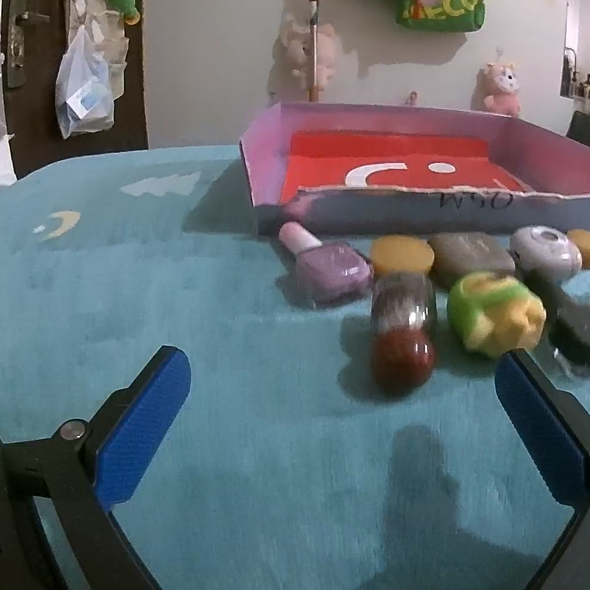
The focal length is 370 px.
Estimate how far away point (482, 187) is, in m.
0.369
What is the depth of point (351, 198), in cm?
23.7
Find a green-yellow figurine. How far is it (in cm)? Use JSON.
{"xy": [495, 316], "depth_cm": 14.3}
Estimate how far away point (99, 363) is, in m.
0.140
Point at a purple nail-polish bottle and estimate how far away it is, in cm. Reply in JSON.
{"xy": [332, 272], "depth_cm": 19.0}
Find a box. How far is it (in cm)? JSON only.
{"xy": [572, 180], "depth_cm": 32.9}
